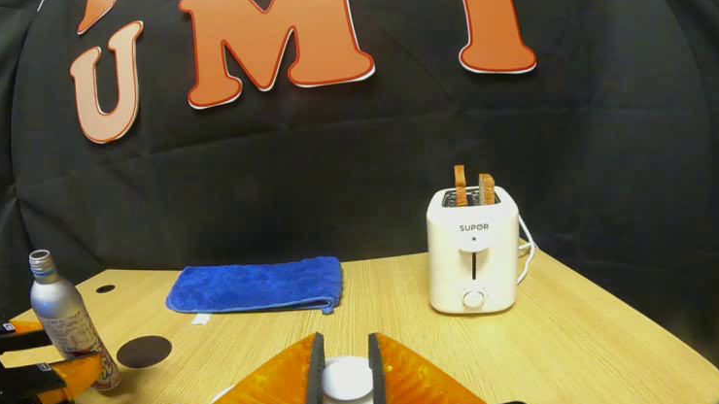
Please determine how far apart the white teacup lid near <347, 402> and the dark round coaster near <145, 351> are. Report lengths in centimetres.
Approximately 40.0 cm.
How far into the scene is the dark round coaster near <145, 351>, counting from the camera, in centimetres?
It's about 31.5 cm away.
Measure how much further back the white two-slot toaster near <473, 250> is relative to the white teacup lid near <347, 402>. Report lengths in centimetres.
Estimated 23.9 cm.
Tell me how far into the scene the folded blue cloth near <254, 286> sits, measured from the camera. Report lengths in centimetres.
It's roughly 51.7 cm from the lens.
